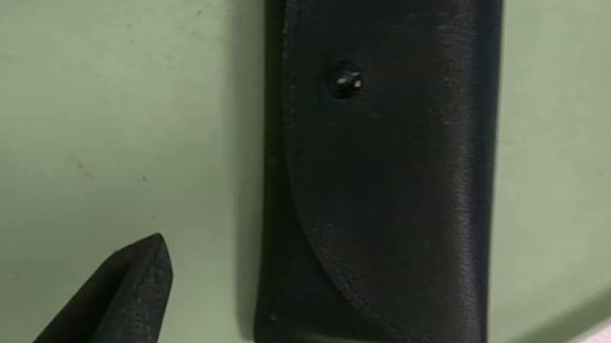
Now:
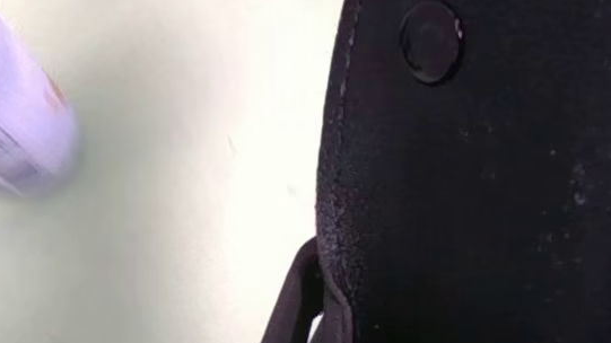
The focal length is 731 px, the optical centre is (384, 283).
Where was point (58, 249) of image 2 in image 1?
[90, 26]
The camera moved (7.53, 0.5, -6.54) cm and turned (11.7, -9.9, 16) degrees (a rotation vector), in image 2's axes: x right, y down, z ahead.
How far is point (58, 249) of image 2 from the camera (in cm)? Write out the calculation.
Same point in image 1: (90, 26)
Lens distortion: small
With the camera's turn undone = (90, 26) rotated by (-11.7, 9.9, -16) degrees = (202, 257)
Parallax in x = 202 - 58 = 144 px
Pixels from centre = 202 - 384 = -182 px
Depth = (focal length · move right - pixels from centre · move ahead) / parallax = (731 · 7.53 - (-182) · (-6.54)) / 144 = (5504.43 - 1190.28) / 144 = 4314.15 / 144 = 30.0 cm
